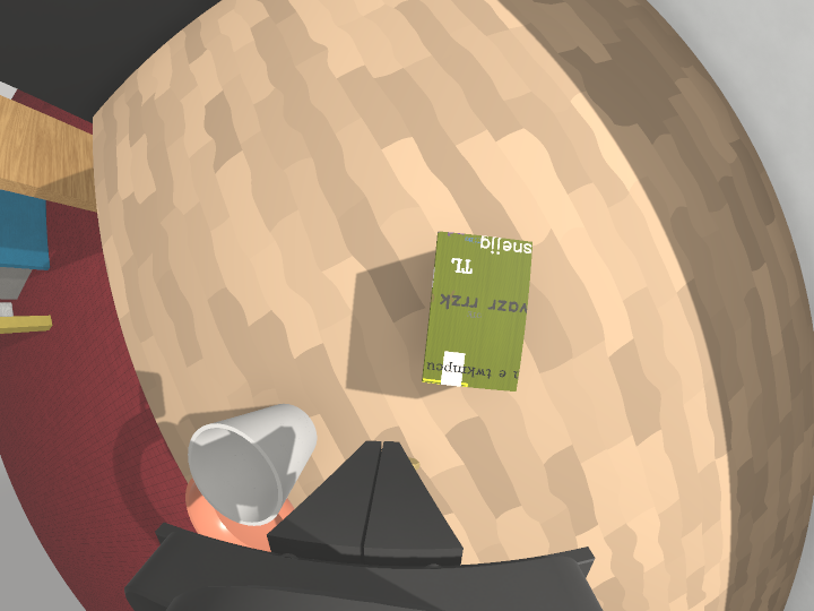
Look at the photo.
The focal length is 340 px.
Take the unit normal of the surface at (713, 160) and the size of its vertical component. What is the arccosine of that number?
0 degrees
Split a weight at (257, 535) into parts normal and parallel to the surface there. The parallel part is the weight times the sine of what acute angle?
0 degrees
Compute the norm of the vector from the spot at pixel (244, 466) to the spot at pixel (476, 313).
9 inches
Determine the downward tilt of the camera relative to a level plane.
83 degrees
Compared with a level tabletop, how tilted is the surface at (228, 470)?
83 degrees
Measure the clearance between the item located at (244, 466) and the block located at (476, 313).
4 inches
